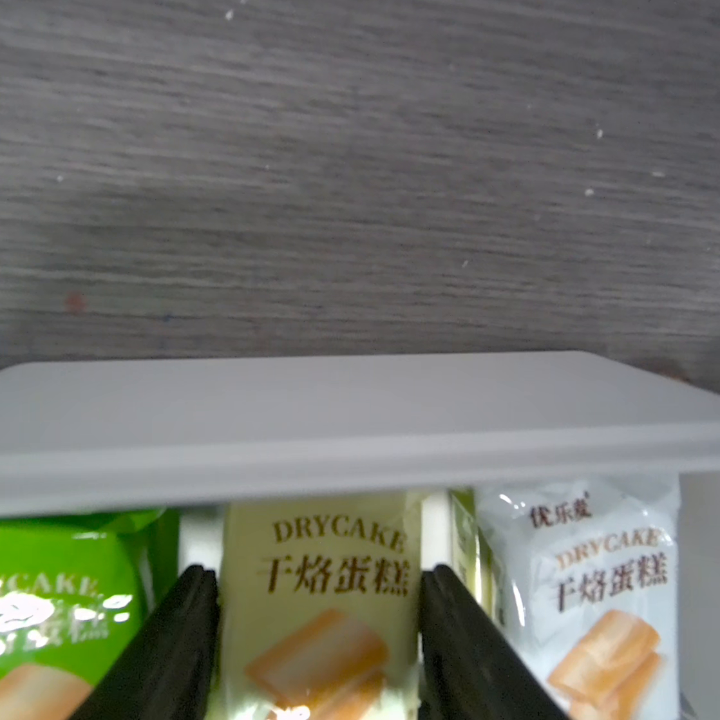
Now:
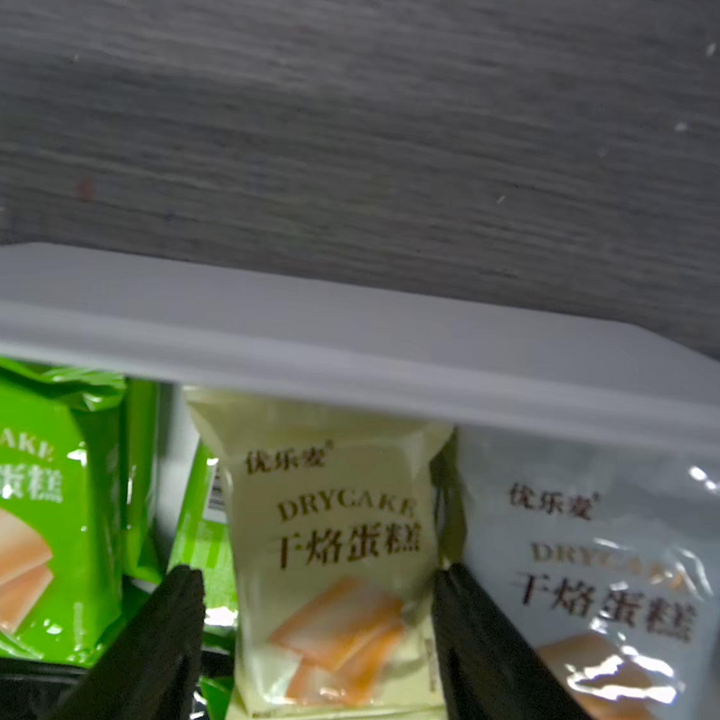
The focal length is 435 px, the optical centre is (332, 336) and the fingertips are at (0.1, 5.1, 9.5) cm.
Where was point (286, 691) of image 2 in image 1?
out of view
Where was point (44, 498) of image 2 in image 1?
[87, 638]
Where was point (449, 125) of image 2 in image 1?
[416, 208]
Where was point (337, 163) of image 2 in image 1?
[324, 249]
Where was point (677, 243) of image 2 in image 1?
[601, 281]
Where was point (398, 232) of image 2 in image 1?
[384, 302]
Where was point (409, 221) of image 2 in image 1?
[393, 292]
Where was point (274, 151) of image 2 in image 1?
[266, 245]
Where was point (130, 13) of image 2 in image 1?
[114, 134]
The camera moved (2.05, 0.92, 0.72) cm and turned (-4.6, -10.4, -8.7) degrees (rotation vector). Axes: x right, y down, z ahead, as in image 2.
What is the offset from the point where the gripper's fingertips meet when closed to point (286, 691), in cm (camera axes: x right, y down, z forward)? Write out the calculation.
Match in image 1: out of view, so can't triangulate
Estimated depth ≈ 7.9 cm
Right of the camera ≈ -0.8 cm
Down from the camera ≈ 6.0 cm
Offset = (right, down, depth) − fingertips = (-0.8, 6.0, 7.9) − (0.1, 5.1, 9.5) = (-0.9, 0.9, -1.6) cm
Between the fingers? yes
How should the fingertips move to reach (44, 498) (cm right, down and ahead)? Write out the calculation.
Match in image 1: (87, 638)
Lens distortion: small
With the camera's turn undone = (87, 638) rotated by (4.6, 10.4, 8.7) degrees = (156, 538)
Shift in x = 156 − 44 = 112 px
Pixels from centre = 156 − 332 = -176 px
Depth = (focal length × move right − pixels from centre × move ahead) / shift = (435 × 2.05 − (-176) × 0.72) / 112 = (891.75 − (-126.72)) / 112 = 1018.47 / 112 = 9.1 cm
Right of the camera ≈ -6.0 cm
Down from the camera ≈ 3.2 cm
Offset = (right, down, depth) − fingertips = (-6.0, 3.2, 9.1) − (0.1, 5.1, 9.5) = (-6.1, -1.9, -0.4) cm
Between the fingers? no
